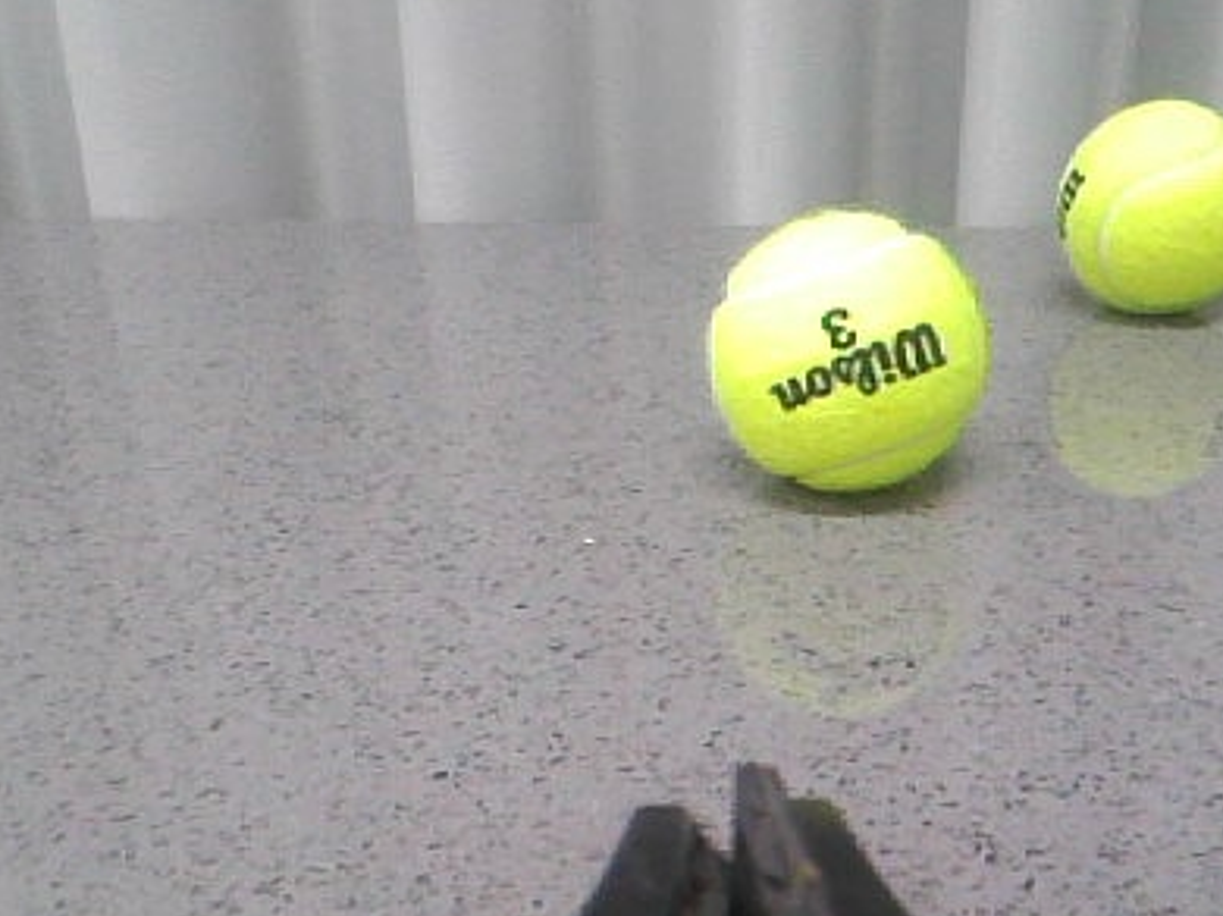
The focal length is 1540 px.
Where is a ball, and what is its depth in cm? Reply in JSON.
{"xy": [851, 324], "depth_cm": 34.6}
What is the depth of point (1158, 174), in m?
0.47
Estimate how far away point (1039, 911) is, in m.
0.23
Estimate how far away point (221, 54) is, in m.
0.64
